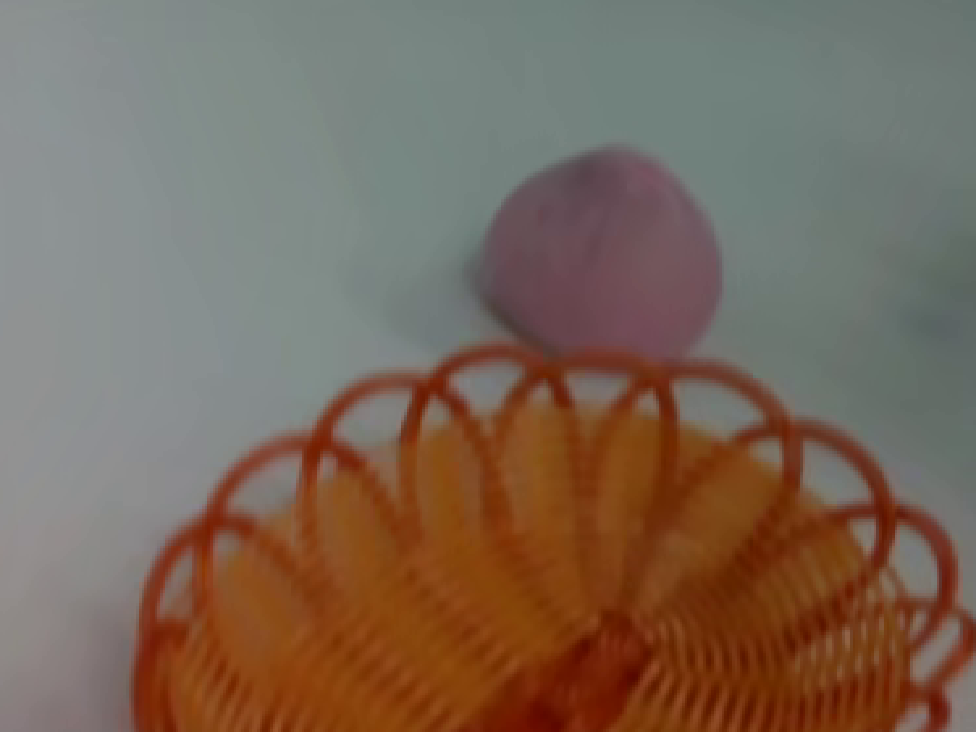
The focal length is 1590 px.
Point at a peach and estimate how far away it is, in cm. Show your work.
Location: (602, 255)
Opposite edges: (484, 240), (719, 258)
Apparent size = sqrt((719 - 484)^2 + (258 - 240)^2) = 236 px
Actual size ≈ 6.3 cm
Distance = focal length * actual size / apparent size = 1590 * 6.3 / 236 = 42.4 cm
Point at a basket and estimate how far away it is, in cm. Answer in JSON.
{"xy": [554, 604], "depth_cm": 32.8}
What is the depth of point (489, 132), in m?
0.540
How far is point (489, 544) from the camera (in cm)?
33.1
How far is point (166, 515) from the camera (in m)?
0.338
